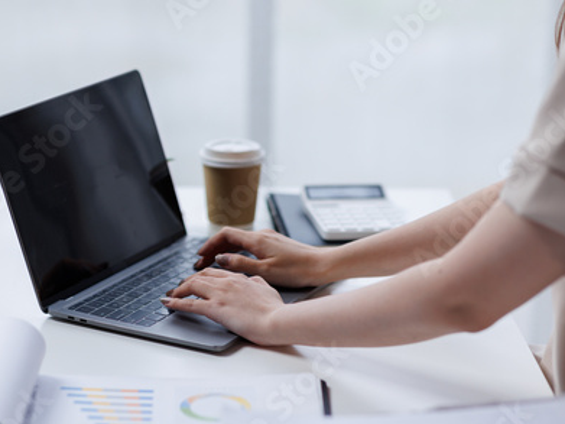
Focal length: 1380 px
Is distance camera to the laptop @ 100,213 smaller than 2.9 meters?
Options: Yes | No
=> Yes
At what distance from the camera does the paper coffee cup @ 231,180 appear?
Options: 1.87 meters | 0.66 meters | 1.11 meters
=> 1.87 meters
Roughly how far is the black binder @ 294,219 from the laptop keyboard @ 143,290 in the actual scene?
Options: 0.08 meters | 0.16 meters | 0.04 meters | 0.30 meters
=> 0.30 meters
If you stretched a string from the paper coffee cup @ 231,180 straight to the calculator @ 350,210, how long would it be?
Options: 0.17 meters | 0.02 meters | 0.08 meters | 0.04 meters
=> 0.17 meters
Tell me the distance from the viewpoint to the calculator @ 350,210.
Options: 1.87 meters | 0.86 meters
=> 1.87 meters
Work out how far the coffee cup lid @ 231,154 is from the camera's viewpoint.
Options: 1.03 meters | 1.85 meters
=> 1.85 meters
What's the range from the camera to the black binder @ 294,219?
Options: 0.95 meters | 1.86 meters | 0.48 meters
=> 1.86 meters
